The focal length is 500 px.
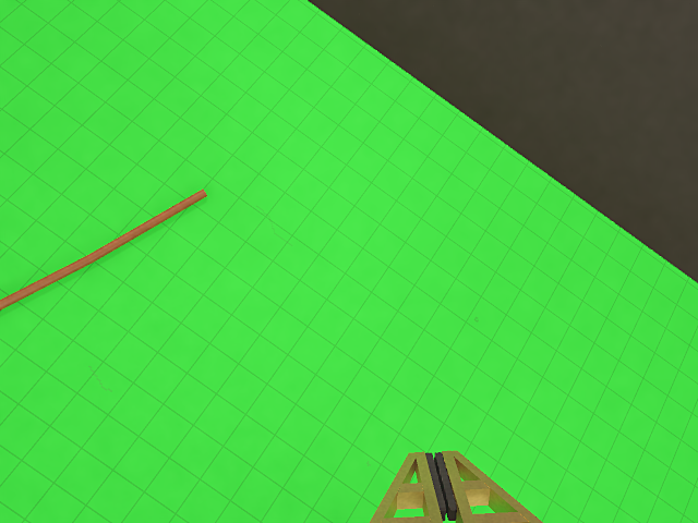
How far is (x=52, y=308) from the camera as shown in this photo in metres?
0.17

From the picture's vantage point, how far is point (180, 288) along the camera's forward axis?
0.581 feet

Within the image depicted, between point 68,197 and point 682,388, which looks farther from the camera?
point 682,388

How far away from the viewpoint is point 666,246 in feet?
2.25

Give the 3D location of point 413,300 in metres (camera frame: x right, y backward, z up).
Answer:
(0.025, -0.192, -0.015)

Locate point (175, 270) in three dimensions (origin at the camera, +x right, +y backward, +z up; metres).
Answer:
(-0.062, -0.178, -0.003)

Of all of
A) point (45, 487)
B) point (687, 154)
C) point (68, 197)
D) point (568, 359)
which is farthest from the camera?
point (687, 154)

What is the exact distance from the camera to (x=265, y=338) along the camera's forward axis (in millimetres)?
178

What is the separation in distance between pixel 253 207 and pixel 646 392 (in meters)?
0.17

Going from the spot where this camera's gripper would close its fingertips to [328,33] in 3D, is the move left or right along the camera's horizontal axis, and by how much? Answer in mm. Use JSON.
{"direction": "left", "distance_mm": 31}

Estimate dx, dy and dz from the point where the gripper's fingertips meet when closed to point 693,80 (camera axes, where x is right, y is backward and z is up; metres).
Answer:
(0.306, -0.342, 0.226)

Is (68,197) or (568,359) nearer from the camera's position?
(68,197)

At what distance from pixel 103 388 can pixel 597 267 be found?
0.20 m

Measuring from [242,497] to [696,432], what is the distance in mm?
179

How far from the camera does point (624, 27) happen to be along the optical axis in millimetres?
472

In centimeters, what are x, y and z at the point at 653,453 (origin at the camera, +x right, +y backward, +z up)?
(12.0, -19.5, -7.6)

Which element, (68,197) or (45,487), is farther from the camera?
(68,197)

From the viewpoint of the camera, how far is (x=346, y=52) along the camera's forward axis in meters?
0.21

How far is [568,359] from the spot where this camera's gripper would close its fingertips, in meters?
0.09

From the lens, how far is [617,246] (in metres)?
0.21

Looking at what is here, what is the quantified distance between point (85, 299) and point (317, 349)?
0.08 m

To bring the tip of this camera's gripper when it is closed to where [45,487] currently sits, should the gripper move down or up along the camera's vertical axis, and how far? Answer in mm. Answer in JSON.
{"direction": "down", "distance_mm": 19}

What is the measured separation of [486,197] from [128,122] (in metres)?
0.14

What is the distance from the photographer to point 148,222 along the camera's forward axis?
17.7 cm

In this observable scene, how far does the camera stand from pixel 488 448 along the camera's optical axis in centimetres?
18.4

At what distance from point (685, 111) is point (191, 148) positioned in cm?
52.4

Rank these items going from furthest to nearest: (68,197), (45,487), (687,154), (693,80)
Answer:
(687,154) > (693,80) > (68,197) > (45,487)
